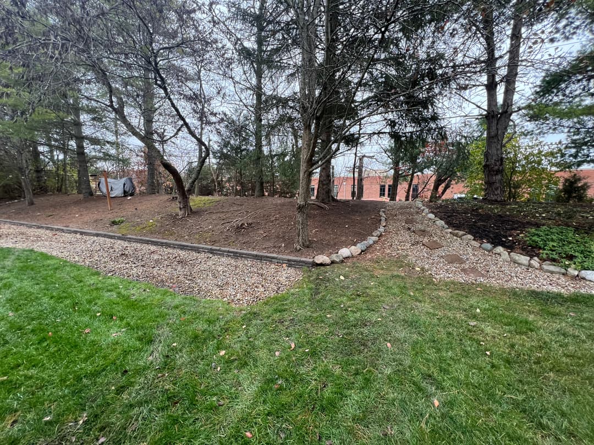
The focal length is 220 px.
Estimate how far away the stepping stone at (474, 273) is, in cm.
341.0
